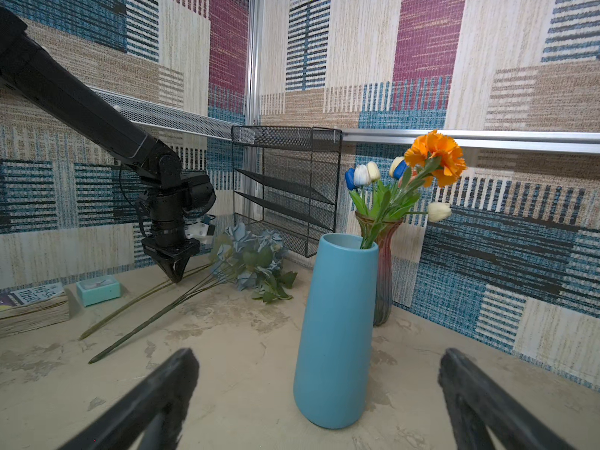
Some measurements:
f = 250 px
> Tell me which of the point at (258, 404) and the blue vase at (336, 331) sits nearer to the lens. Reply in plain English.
The blue vase at (336, 331) is closest.
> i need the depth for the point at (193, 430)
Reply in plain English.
Roughly 30.9 cm.
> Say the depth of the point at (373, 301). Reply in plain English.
About 29.9 cm.
